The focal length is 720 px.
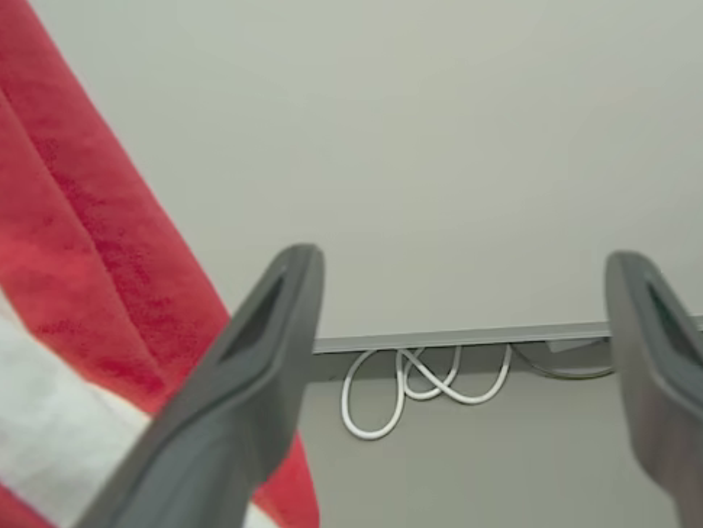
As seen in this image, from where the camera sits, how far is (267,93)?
69.3 cm

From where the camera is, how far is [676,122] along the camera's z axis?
24.10 inches

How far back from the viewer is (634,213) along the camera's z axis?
0.671 m

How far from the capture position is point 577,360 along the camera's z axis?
2.681 ft

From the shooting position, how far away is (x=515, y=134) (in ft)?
2.149

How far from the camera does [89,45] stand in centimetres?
70.9

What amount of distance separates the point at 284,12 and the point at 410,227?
242 millimetres

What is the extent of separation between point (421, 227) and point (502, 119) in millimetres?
145

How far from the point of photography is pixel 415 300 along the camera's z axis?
2.577 feet

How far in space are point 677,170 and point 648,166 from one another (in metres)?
0.028

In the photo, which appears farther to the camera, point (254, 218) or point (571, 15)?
point (254, 218)

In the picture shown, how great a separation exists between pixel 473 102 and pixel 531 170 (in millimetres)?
89

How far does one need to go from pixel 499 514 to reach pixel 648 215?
1.072ft

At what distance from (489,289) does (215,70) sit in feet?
1.161

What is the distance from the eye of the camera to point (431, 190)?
2.322 ft

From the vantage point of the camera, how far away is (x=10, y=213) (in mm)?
138

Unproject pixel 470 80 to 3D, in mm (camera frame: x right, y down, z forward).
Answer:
(108, -170, 639)

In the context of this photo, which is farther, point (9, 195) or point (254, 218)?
point (254, 218)

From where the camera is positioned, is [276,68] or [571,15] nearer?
[571,15]

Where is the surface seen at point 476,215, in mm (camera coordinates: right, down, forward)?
(126, -49, 711)

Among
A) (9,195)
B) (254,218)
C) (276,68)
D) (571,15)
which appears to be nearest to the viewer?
(9,195)

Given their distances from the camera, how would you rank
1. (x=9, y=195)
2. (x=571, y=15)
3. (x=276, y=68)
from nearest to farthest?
(x=9, y=195), (x=571, y=15), (x=276, y=68)

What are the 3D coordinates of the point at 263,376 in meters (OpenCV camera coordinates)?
(-0.009, 0.012, 0.079)
